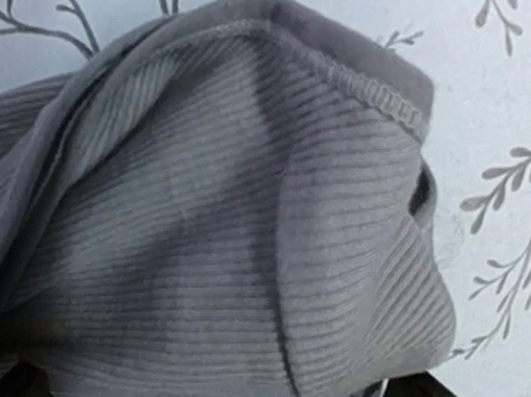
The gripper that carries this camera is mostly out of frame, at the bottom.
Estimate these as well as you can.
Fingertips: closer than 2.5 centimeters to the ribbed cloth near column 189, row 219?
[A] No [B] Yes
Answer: A
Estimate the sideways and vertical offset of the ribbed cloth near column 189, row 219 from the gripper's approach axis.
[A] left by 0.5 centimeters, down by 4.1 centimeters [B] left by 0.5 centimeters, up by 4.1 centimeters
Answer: B
